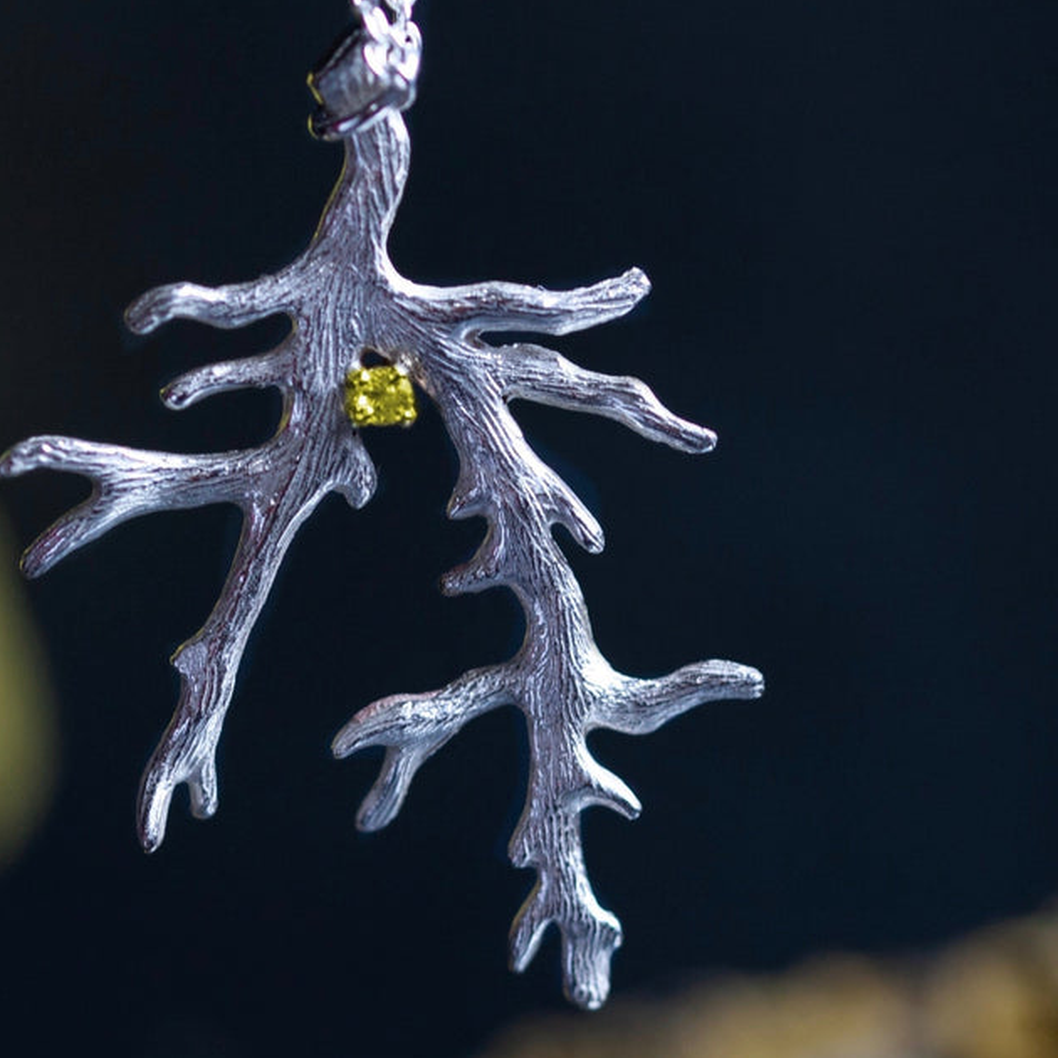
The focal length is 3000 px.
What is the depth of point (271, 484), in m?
0.122
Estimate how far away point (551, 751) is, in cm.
12.6
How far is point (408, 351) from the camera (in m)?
0.122
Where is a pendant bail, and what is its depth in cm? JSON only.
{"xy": [363, 78], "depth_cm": 11.6}
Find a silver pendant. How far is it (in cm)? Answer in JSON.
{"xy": [336, 460], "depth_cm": 12.2}
